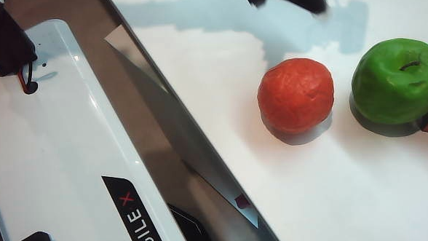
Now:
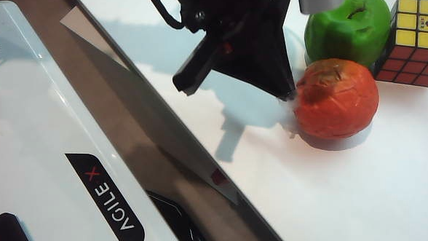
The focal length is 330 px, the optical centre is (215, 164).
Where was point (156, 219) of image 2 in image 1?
out of view
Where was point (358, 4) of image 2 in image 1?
[412, 57]
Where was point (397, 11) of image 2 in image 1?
out of view
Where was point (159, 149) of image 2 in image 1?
[184, 163]
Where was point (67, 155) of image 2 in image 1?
[103, 178]
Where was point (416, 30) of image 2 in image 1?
out of view
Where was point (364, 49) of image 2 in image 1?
[416, 102]
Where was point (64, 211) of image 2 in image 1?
[95, 234]
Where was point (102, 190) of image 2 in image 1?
[135, 217]
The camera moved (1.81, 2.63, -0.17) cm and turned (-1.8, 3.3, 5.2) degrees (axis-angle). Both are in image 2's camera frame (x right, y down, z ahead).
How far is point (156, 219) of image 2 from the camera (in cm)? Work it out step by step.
In image 1: out of view, so can't triangulate
Estimated depth ≈ 34.4 cm
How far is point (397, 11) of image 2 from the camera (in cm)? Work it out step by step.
In image 1: out of view, so can't triangulate
Estimated depth ≈ 31.5 cm
